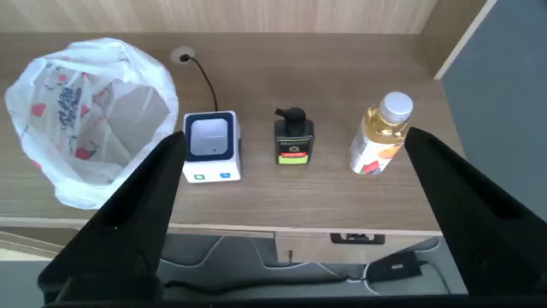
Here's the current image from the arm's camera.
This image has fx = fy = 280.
Does the small dark black-capped bottle near x=293, y=128 measure more than 1 inch in width?
yes
Which way does the yellow bottle near x=382, y=131 need to move, left or right, to be horizontally centred in the photo?
left
Relative to the yellow bottle near x=382, y=131, tell me if the white plastic shopping bag near x=91, y=102 is right or left in the image.
left
The yellow bottle near x=382, y=131 stays put; to reach it, must the white plastic shopping bag near x=91, y=102 move farther from the camera or closer to it?
closer
